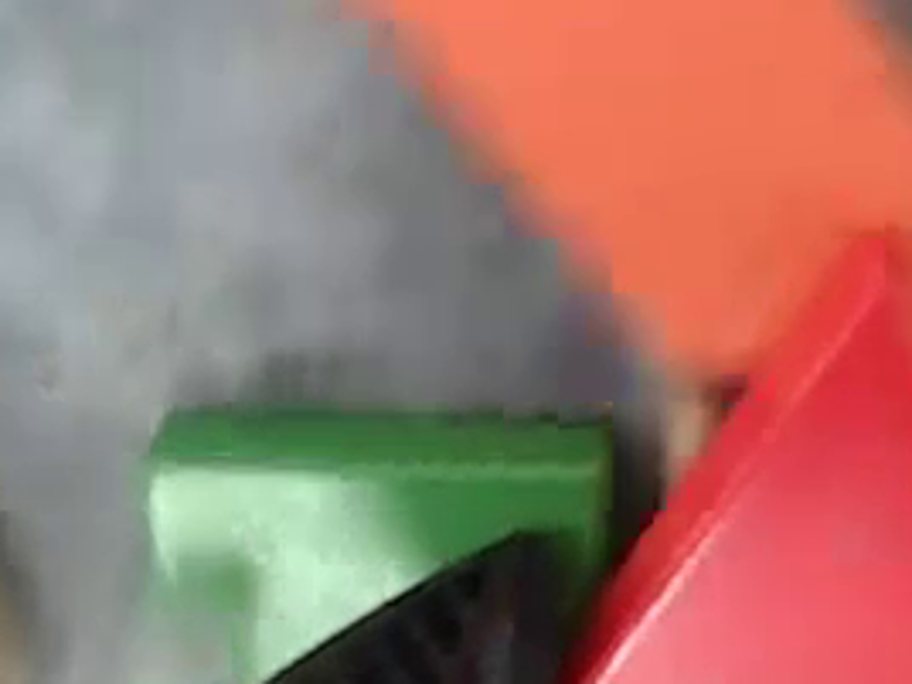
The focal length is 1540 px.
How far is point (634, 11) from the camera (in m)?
0.10
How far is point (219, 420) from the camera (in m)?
0.12
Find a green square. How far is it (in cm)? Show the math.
Location: (297, 518)
Endpoints: (154, 549), (607, 549)
Span in the image = 607 − 154 = 453 px
Physical span ≈ 3.5 cm
Distance from the camera = focal length × physical span ÷ span in the image = 1540 × 3.5 ÷ 453 = 11.9 cm
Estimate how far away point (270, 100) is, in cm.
10.9
